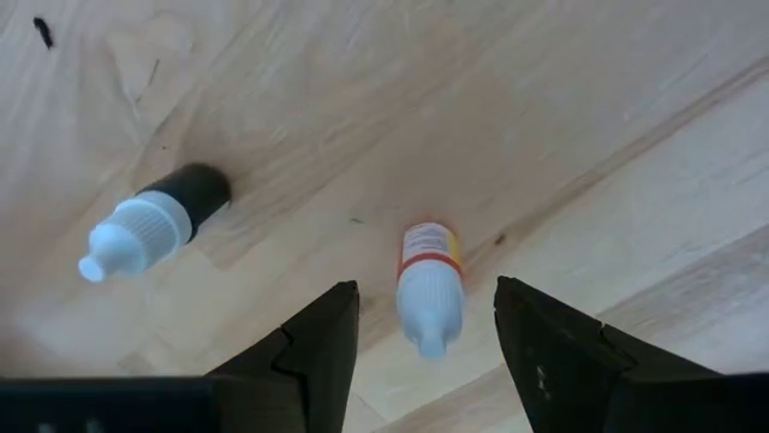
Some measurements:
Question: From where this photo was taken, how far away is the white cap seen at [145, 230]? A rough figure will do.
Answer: Along the camera's viewing axis, the white cap seen at [145, 230] is 9 centimeters out.

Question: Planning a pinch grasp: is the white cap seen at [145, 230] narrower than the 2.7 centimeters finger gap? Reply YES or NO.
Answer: YES

